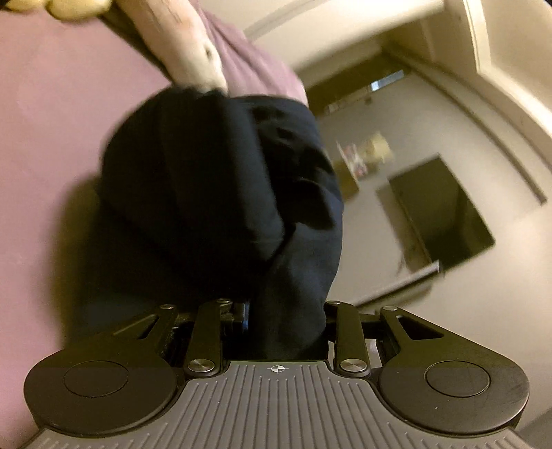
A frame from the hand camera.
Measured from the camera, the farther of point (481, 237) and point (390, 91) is point (390, 91).
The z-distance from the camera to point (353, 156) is 7.0 feet.
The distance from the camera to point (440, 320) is 4.8 feet.
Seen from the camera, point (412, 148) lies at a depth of 7.3 feet.
